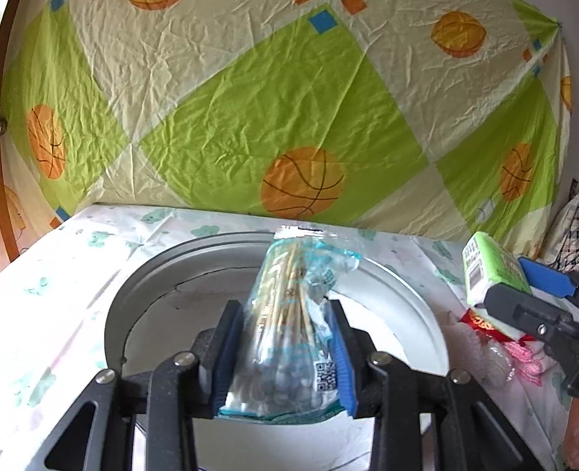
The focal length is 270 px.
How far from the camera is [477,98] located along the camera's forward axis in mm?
401

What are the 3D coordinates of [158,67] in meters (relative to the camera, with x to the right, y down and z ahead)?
(-0.219, -0.285, 0.351)

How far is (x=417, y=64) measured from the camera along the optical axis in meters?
0.37

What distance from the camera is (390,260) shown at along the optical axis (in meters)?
0.44

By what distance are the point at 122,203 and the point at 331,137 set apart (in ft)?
1.41

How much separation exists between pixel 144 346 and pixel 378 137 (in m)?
0.46

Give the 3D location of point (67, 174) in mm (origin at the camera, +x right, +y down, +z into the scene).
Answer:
(-467, -131, 415)

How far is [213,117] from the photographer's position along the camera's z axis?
1.323 ft

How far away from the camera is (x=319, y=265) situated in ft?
0.43

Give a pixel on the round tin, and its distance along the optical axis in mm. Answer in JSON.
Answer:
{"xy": [401, 290], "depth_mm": 252}

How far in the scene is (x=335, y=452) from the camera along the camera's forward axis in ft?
0.47

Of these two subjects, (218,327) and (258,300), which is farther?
(258,300)

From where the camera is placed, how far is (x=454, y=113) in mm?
419

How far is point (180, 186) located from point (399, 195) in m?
0.43

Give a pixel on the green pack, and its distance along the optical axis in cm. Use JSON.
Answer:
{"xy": [489, 272], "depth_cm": 11.5}

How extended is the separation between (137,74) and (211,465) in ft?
1.74

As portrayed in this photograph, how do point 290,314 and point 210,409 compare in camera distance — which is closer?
point 210,409

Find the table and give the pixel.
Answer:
[48,290]

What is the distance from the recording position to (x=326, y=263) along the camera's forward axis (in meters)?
0.13

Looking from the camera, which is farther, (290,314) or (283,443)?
(283,443)
